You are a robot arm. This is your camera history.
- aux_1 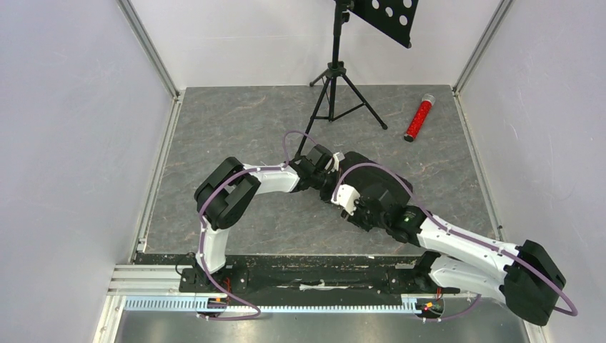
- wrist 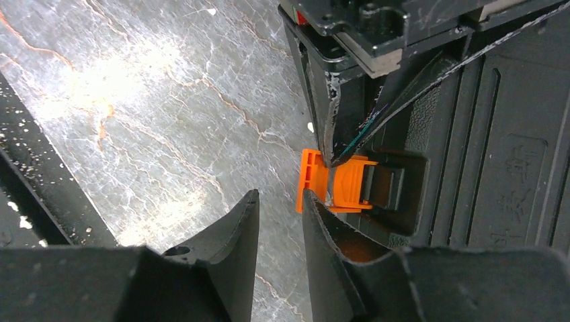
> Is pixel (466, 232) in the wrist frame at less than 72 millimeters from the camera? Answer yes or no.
No
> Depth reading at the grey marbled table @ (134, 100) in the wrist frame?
It's 179 millimeters away.
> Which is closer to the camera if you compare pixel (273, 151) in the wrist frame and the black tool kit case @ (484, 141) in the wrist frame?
the black tool kit case @ (484, 141) in the wrist frame
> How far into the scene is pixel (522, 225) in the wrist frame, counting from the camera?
Roughly 168 millimeters from the viewpoint.
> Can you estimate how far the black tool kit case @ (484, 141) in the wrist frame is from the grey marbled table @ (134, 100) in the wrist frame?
Roughly 205 millimeters in a straight line.
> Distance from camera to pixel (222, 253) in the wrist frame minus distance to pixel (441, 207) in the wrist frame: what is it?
That's about -86 millimeters.
